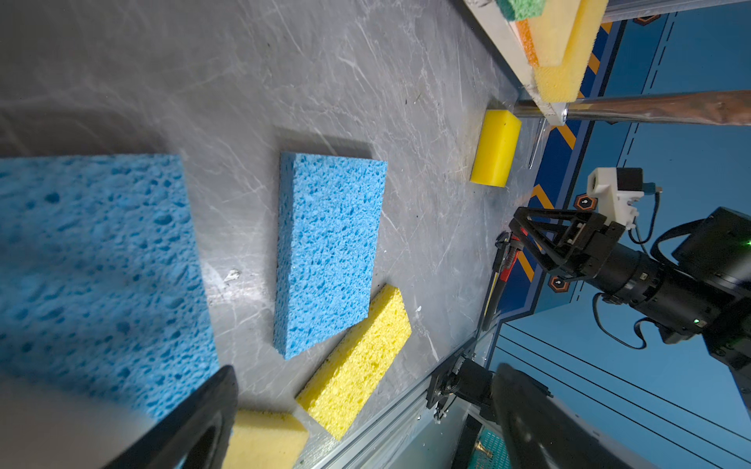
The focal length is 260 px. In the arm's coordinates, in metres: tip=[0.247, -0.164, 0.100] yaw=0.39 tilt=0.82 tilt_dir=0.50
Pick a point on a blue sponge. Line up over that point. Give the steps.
Blue sponge: at (329, 188)
Where the gripper would land: (248, 282)
Gap right in the image ≈ 0.048 m
Gap up in the image ≈ 0.046 m
Image right, in the arm's axes = (cos(yaw), sin(yaw)) = (cos(0.39), sin(0.39)) = (0.925, 0.380)
Image up, in the arm's axes = (-sin(yaw), cos(yaw)) = (-0.380, 0.925)
Move = gap right × image right + gap up × image up = 0.048 × (0.925, 0.380) + 0.046 × (-0.380, 0.925) = (0.027, 0.061) m
New position = tip + move = (0.247, -0.164) + (0.027, 0.061) = (0.274, -0.103) m
Length of the move = √(0.027² + 0.061²) = 0.067 m
Lined up already (within 0.02 m)? 0.067 ≥ 0.02, so no
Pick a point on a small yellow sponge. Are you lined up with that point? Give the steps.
Small yellow sponge: at (335, 394)
Where the gripper would land: (248, 282)
Gap right in the image ≈ 0.045 m
Gap up in the image ≈ -0.115 m
Image right, in the arm's axes = (cos(yaw), sin(yaw)) = (cos(0.39), sin(0.39)) = (0.925, 0.380)
Image up, in the arm's axes = (-sin(yaw), cos(yaw)) = (-0.380, 0.925)
Move = gap right × image right + gap up × image up = 0.045 × (0.925, 0.380) + (-0.115) × (-0.380, 0.925) = (0.085, -0.089) m
New position = tip + move = (0.247, -0.164) + (0.085, -0.089) = (0.332, -0.253) m
Length of the move = √(0.085² + (-0.089)²) = 0.123 m
Lined up (within 0.02 m)? 0.123 ≥ 0.02, so no
